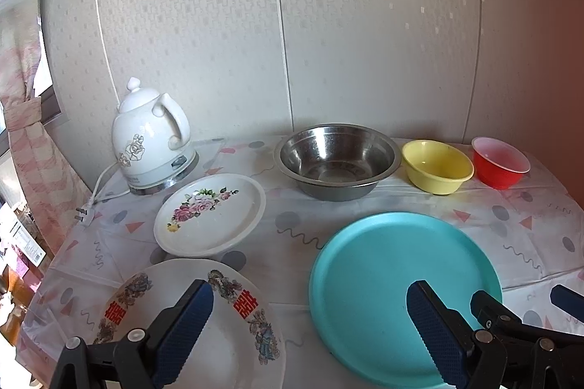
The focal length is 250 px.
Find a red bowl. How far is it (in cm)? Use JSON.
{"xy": [507, 170], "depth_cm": 29.3}
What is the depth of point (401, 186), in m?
0.357
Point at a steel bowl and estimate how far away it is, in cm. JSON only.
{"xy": [335, 162], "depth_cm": 41.2}
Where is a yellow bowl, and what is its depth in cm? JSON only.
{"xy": [436, 166], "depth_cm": 37.9}
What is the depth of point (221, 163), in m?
0.430
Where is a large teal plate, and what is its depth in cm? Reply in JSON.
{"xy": [362, 274], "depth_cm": 25.0}
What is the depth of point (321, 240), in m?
0.291
